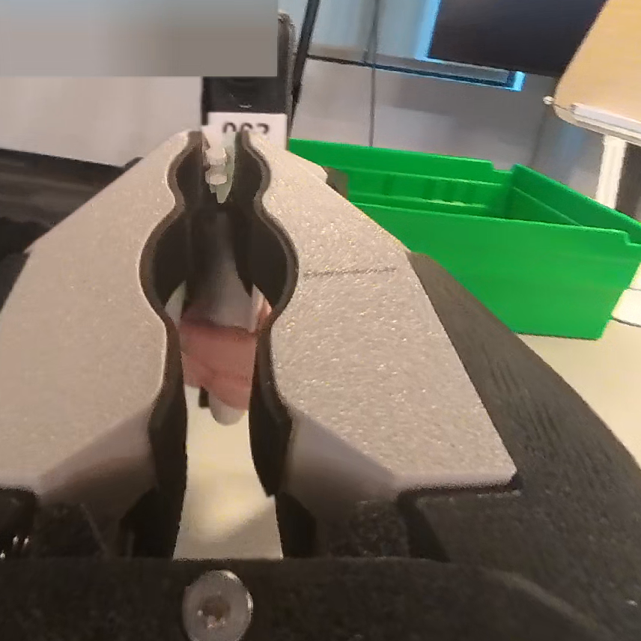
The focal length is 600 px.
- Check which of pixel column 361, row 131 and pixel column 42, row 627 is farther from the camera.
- pixel column 361, row 131
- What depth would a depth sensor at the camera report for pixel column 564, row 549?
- 0.069 m from the camera.
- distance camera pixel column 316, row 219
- Its depth is about 0.103 m.
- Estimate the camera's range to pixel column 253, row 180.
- I'd say 0.116 m.
